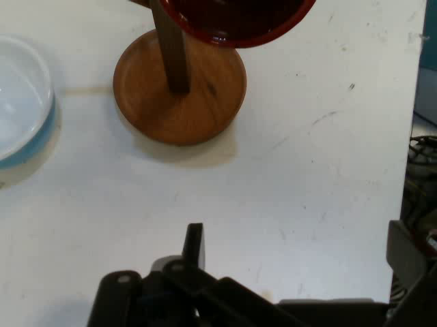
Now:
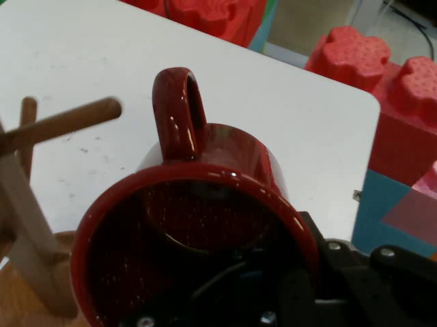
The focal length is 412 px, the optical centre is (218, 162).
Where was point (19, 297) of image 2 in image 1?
[139, 83]
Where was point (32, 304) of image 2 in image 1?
[151, 87]
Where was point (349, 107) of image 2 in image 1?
out of view
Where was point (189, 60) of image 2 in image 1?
out of view
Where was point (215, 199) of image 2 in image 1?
out of view
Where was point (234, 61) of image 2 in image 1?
out of view
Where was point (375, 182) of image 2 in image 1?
out of view
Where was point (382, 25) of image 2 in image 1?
out of view
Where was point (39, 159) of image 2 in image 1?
out of view
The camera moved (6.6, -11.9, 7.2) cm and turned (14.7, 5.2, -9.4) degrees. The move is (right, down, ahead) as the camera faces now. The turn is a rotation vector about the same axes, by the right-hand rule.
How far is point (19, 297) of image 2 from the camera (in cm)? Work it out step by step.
Same point in image 1: (139, 83)
Lens distortion: small
With the camera's turn undone = (139, 83) rotated by (-14.7, -5.2, 9.4) degrees = (107, 174)
Shift in y = 174 − 297 = -123 px
Pixels from centre = 174 − 162 = 12 px
Depth = (focal length × move down − pixels from centre × move ahead) ÷ shift = (412 × (-11.9) − 12 × 7.2) ÷ (-123) = (-4902.8 − 86.4) ÷ (-123) = -4989.2 ÷ (-123) = 40.6 cm
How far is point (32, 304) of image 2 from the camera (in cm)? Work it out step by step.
Same point in image 1: (151, 87)
Lens distortion: small
With the camera's turn undone = (151, 87) rotated by (-14.7, -5.2, 9.4) degrees = (118, 180)
Shift in y = 180 − 304 = -124 px
Pixels from centre = 180 − 162 = 18 px
Depth = (focal length × move down − pixels from centre × move ahead) ÷ shift = (412 × (-11.9) − 18 × 7.2) ÷ (-124) = (-4902.8 − 129.6) ÷ (-124) = -5032.4 ÷ (-124) = 40.6 cm
